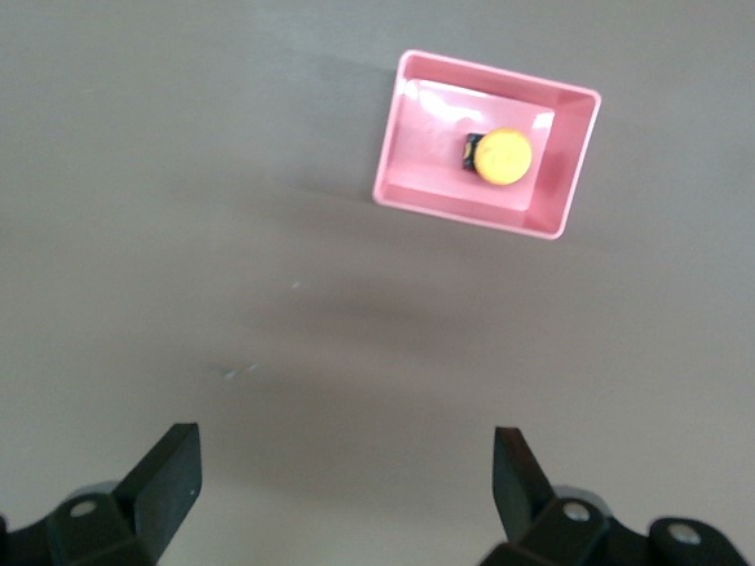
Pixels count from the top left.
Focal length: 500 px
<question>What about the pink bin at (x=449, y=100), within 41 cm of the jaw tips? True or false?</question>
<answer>true</answer>
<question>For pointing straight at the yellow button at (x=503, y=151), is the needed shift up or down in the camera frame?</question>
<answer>Up, as the camera sees it.</answer>
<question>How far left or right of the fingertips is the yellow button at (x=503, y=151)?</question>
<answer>It's 9.5 cm to the right.</answer>
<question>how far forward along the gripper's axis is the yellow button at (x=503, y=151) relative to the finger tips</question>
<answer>Roughly 19.8 cm.</answer>
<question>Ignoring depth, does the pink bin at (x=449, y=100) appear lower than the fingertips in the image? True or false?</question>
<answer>False.</answer>
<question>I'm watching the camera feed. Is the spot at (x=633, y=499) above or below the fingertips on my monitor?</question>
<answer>In the 2D image, the spot at (x=633, y=499) is below the fingertips.</answer>
